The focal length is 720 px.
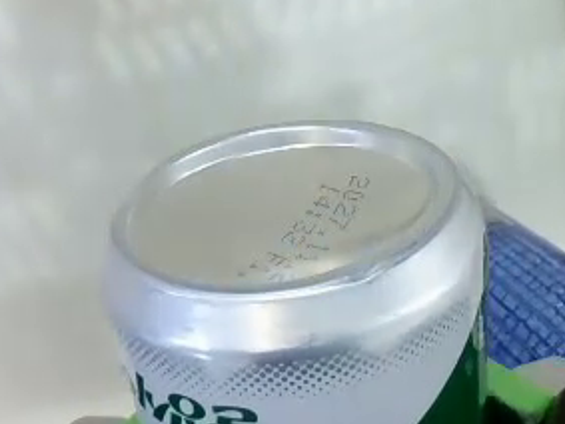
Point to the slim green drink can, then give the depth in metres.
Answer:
[294,349], 0.082 metres

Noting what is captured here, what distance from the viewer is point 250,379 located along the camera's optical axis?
0.084m

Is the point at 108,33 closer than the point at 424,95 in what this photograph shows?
Yes

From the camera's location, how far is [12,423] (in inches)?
11.34

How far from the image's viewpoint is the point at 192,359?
0.279 ft

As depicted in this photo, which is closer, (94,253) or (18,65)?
(18,65)

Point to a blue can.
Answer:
(556, 299)

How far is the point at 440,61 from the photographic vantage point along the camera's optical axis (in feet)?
0.899

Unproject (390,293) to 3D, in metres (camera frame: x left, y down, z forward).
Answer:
(-0.013, 0.010, 0.084)

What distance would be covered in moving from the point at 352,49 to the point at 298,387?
0.663ft

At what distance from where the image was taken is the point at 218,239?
0.092 metres

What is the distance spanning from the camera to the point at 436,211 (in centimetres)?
9.1

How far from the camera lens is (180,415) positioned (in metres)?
0.091

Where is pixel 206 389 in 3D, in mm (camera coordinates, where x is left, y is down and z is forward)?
(9, 22, 86)

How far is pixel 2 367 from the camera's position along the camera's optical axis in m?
0.280

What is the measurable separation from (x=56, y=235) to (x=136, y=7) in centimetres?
9.2

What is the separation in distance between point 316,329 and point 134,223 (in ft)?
0.102

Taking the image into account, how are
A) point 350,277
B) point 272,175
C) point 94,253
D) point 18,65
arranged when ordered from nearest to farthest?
point 350,277 < point 272,175 < point 18,65 < point 94,253
